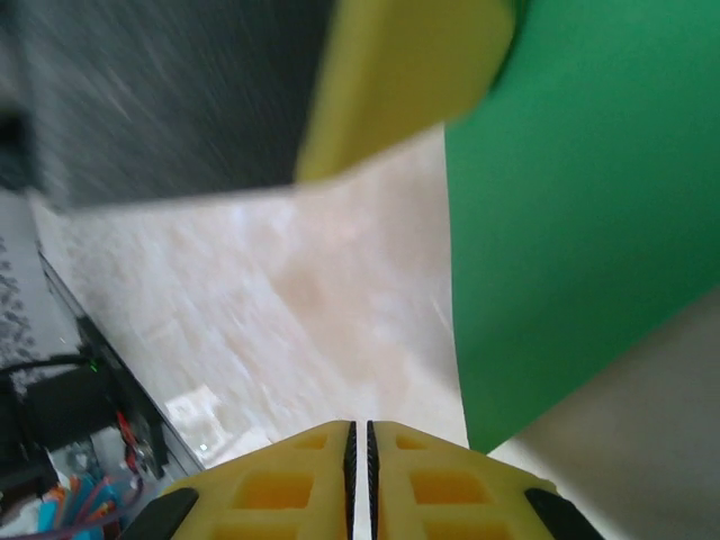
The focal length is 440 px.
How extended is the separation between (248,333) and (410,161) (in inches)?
4.38

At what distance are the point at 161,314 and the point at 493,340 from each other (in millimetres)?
221

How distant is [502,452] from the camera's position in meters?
0.098

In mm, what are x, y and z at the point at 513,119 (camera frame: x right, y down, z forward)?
(27, -27, 76)

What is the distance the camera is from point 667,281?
0.215 ft

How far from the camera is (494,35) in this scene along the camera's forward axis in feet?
0.215

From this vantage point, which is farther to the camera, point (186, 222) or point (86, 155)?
point (186, 222)

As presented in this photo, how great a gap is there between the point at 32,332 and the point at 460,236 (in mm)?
729

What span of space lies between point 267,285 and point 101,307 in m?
0.302

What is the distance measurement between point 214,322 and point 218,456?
0.097 meters

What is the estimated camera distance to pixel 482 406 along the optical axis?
9.8cm

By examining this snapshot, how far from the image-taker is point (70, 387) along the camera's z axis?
0.367 metres

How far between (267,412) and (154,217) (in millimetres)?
115

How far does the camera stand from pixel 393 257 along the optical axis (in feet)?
0.351

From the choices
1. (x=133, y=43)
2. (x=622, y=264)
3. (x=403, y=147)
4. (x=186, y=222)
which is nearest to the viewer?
(x=133, y=43)

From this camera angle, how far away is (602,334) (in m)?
0.075

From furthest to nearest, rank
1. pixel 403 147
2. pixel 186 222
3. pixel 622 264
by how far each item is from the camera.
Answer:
pixel 186 222
pixel 403 147
pixel 622 264

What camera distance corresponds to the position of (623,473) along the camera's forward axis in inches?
3.10

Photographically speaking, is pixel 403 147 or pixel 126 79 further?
pixel 403 147

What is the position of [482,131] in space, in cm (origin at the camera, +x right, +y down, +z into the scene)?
(2.2, -2.6, 8.1)

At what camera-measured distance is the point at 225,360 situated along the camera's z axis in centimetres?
20.4

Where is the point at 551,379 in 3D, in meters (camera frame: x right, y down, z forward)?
(0.036, 0.020, 0.084)
